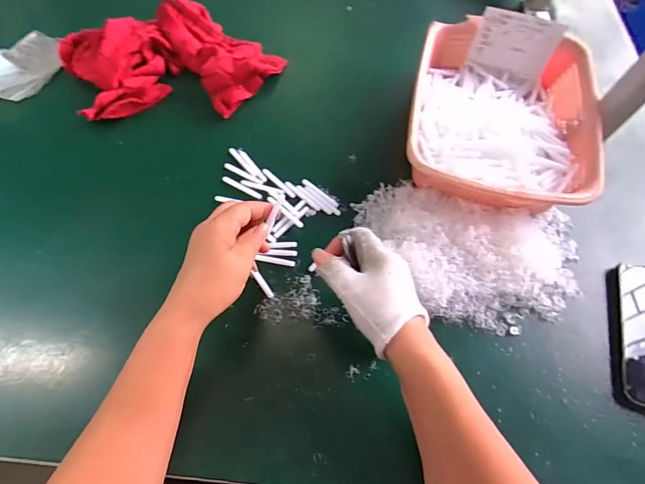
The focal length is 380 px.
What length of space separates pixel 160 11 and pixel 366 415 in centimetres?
63.0

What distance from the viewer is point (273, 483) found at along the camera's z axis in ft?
1.138

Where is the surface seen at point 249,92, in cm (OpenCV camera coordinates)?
(-11.2, -22.4, 57.6)

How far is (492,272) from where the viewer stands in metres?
0.444

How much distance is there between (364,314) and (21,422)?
0.354 meters

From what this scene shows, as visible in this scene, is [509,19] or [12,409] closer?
[12,409]

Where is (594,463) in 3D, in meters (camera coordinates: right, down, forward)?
(0.262, 0.215, 0.386)

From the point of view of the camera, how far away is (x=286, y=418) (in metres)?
0.376

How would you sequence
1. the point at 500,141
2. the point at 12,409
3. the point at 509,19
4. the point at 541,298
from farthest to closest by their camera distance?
the point at 509,19 → the point at 500,141 → the point at 541,298 → the point at 12,409

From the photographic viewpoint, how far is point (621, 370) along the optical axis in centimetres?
42.1

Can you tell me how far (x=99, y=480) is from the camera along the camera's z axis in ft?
0.902

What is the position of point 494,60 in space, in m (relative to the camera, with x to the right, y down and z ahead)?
(0.249, -0.265, 0.587)

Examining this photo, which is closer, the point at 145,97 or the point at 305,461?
the point at 305,461

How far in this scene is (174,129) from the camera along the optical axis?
1.779 ft

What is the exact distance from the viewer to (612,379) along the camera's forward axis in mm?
420

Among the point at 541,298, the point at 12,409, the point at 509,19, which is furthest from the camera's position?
the point at 509,19

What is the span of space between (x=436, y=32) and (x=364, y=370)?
0.467 meters

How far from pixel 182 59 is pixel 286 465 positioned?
57.6 cm

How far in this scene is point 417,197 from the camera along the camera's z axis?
0.482 metres

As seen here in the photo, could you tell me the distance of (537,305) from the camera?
44.6 centimetres

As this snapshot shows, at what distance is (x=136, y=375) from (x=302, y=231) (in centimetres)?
24.8

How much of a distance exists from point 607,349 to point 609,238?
6.99 inches

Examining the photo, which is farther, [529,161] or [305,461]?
[529,161]
